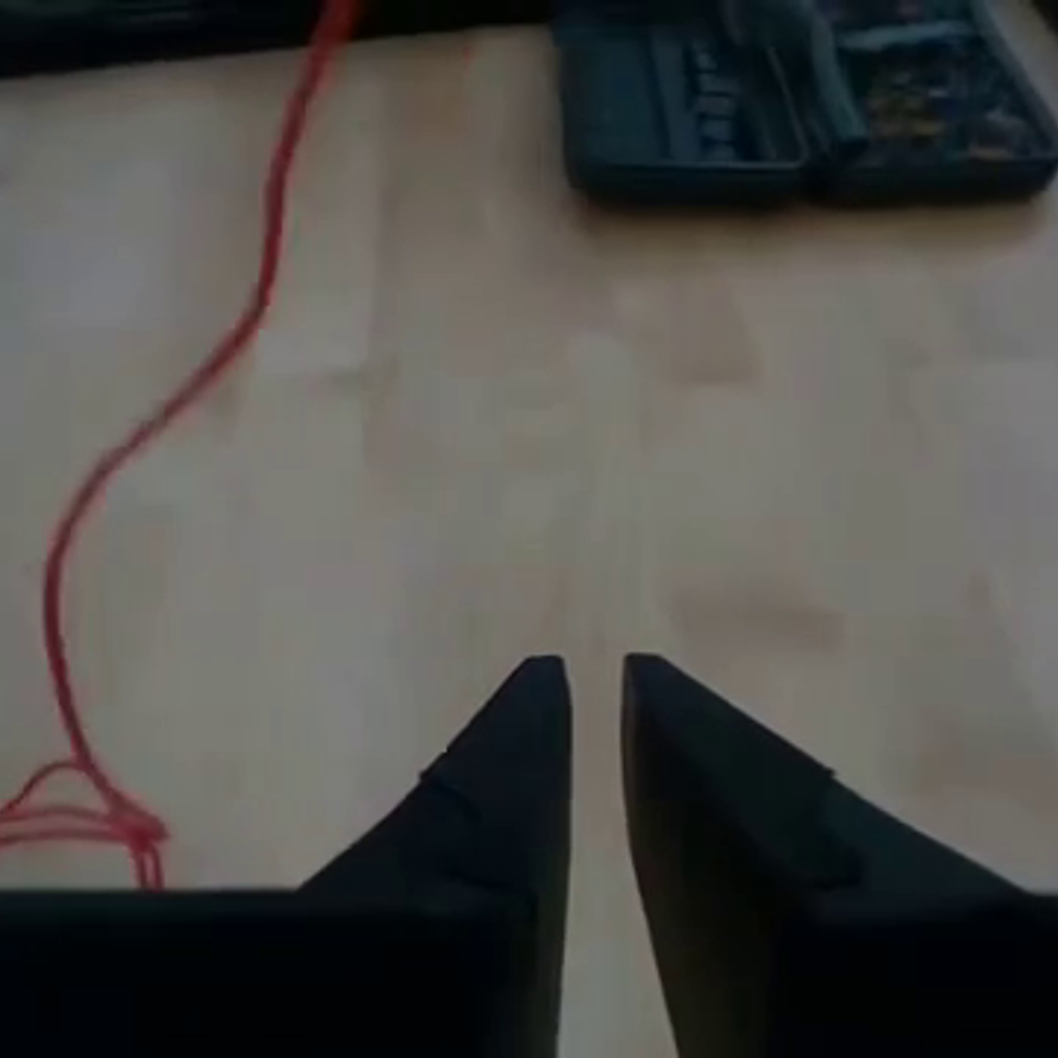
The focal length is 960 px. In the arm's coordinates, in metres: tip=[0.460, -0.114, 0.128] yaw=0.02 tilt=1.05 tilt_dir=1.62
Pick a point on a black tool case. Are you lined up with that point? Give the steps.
Black tool case: pixel (739, 101)
Where the gripper would land if lowered straight down: (582, 987)
Gap right in the picture ~ 0.078 m
Gap up in the picture ~ 0.318 m
Picture right, in the arm's axes = (cos(yaw), sin(yaw)) = (cos(0.02), sin(0.02)) = (1.000, 0.020)
Picture up, in the arm's axes = (-sin(yaw), cos(yaw)) = (-0.020, 1.000)
Move = gap right * picture right + gap up * picture up = 0.078 * (1.000, 0.020) + 0.318 * (-0.020, 1.000) = (0.072, 0.320) m
New position = tip + move = (0.460, -0.114) + (0.072, 0.320) = (0.532, 0.206) m
Distance to move = sqrt(0.072**2 + 0.320**2) = 0.328 m
Lined up (within 0.02 m)? 0.328 >= 0.02, so no
